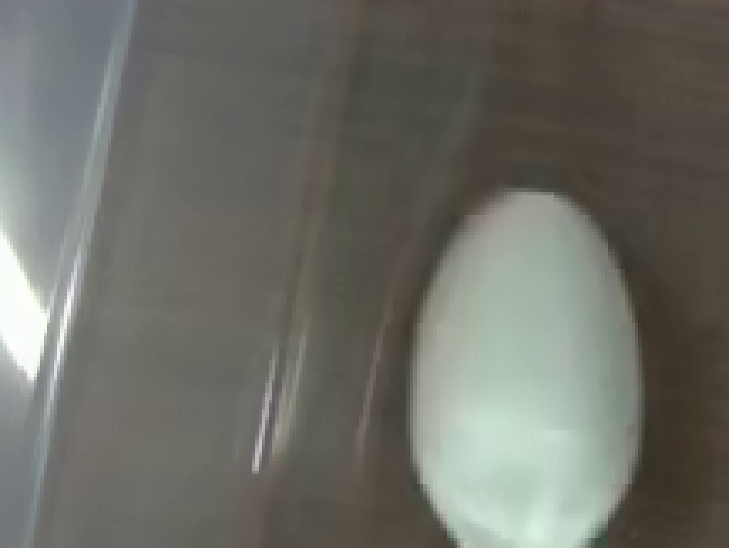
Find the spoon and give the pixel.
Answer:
(525,425)

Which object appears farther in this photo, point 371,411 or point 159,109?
point 159,109

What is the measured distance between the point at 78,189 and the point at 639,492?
0.123 m

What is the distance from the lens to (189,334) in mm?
212

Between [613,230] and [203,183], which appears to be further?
[203,183]

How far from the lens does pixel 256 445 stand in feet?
0.671

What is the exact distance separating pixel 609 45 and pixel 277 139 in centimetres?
6.5

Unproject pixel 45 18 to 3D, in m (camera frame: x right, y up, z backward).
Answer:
(-0.062, 0.050, -0.232)

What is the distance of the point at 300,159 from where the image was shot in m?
0.212

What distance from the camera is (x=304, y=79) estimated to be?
0.705ft

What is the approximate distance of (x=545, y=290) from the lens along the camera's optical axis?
0.177 m

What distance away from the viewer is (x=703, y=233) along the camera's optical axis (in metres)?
0.190

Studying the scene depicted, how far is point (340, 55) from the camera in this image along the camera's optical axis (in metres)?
0.214

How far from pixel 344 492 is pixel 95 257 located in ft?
0.222

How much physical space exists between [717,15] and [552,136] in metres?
0.037

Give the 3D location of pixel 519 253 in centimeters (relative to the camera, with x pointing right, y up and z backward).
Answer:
(2.6, 0.3, -18.2)

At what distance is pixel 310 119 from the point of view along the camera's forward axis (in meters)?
0.213
